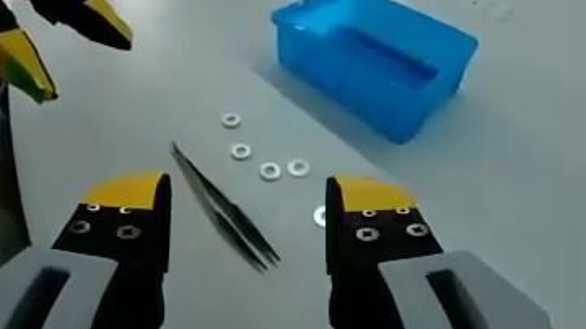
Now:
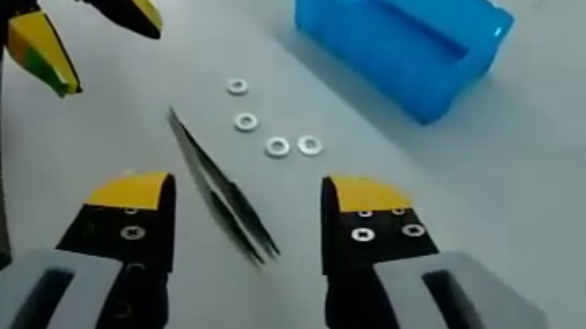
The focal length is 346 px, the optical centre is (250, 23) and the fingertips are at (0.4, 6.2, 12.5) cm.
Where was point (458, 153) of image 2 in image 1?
[432, 166]
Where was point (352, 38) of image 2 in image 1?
[329, 69]
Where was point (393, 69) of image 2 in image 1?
[367, 95]
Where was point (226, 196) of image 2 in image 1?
[229, 215]
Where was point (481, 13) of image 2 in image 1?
[448, 38]
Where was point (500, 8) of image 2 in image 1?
[466, 33]
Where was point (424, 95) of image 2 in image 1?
[397, 117]
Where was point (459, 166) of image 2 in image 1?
[434, 177]
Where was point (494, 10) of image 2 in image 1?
[460, 35]
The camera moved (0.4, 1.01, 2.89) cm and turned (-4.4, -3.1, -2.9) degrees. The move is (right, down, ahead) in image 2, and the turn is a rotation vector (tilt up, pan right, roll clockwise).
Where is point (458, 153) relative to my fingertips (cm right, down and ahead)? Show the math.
Match in image 1: (432, 166)
Lens distortion: too large to triangulate
Depth by eye ≈ 18.6 cm
Right of the camera ≈ 13.6 cm
Down from the camera ≈ 8.6 cm
From the fingertips = (right, down, depth) - fingertips = (13.6, 8.6, 18.6) - (0.4, 6.2, 12.5) = (13.2, 2.4, 6.1) cm
Would the fingertips close on that exact spot? no
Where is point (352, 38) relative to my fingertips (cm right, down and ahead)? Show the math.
Match in image 1: (329, 69)
Lens distortion: too large to triangulate
Depth by eye ≈ 25.2 cm
Right of the camera ≈ 7.6 cm
Down from the camera ≈ 1.1 cm
From the fingertips = (right, down, depth) - fingertips = (7.6, 1.1, 25.2) - (0.4, 6.2, 12.5) = (7.2, -5.1, 12.7) cm
Would the fingertips close on that exact spot? no
